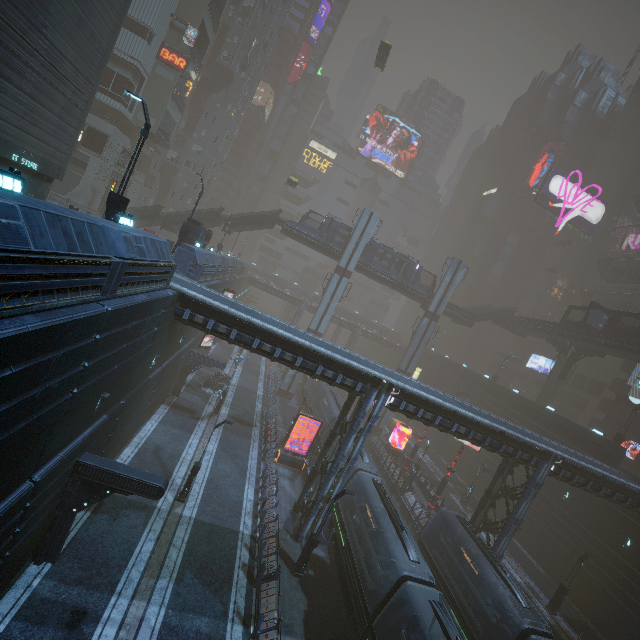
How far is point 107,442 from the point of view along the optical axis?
16.2 m

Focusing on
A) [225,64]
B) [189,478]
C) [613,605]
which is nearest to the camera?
[189,478]

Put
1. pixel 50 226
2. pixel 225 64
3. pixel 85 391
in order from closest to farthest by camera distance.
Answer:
pixel 50 226, pixel 85 391, pixel 225 64

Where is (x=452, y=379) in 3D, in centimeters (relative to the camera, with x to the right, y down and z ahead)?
(2285, 1026, 5519)

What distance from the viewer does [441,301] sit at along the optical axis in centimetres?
4416

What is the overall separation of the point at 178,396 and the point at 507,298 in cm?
7513

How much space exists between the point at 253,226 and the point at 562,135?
7984cm

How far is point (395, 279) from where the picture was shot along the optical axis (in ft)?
144

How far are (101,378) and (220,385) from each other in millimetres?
25251

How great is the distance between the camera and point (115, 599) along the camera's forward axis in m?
13.2

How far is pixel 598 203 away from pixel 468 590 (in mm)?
68128

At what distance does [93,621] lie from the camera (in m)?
12.3

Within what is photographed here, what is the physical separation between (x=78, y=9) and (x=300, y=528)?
32.7 m

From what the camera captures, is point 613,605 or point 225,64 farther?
point 225,64

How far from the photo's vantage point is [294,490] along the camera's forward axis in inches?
1001

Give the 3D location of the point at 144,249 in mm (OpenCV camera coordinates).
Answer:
(-6624, -2661, 12078)

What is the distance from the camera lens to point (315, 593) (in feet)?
57.9

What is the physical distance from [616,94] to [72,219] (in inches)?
4281

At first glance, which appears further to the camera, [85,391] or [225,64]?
[225,64]

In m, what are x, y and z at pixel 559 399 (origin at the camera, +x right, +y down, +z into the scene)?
(39.18, 13.00, 52.34)

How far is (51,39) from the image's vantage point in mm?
16500

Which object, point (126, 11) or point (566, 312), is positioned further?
point (566, 312)

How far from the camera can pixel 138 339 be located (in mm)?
13578
